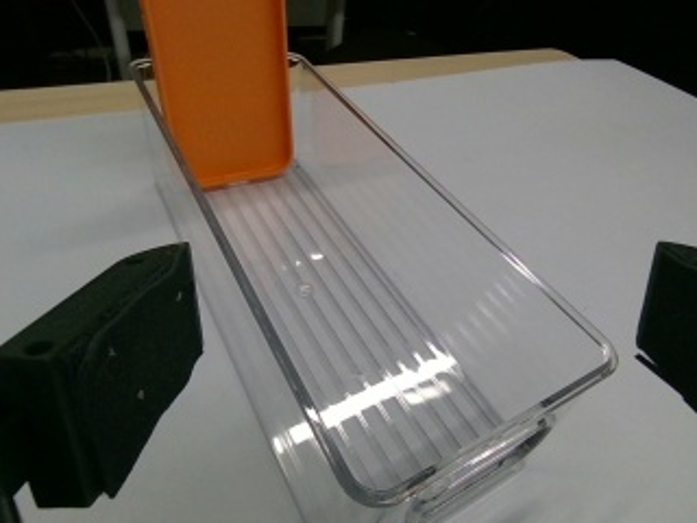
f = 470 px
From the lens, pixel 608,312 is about 26.4 cm away.
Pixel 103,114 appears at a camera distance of 35.9 cm.
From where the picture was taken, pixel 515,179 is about 36.1 cm away.
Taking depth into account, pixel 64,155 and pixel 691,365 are 34.9 cm apart.
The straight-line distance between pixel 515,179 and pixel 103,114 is 31.1 cm.
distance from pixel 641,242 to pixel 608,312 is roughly 9.0 cm
